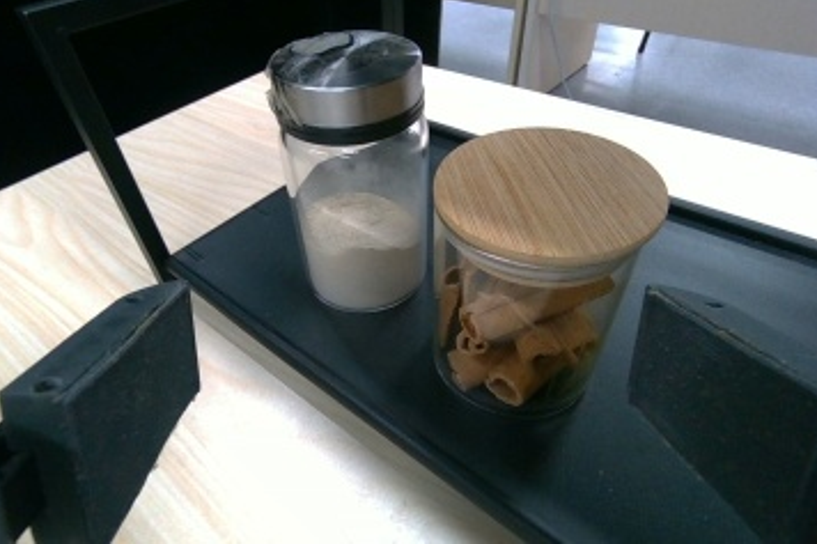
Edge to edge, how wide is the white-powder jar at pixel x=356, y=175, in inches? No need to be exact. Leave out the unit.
2

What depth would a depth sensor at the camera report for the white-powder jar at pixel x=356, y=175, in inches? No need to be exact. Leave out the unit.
7

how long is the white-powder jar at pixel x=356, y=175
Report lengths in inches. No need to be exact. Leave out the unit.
4

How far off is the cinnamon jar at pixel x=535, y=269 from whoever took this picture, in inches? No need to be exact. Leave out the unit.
5

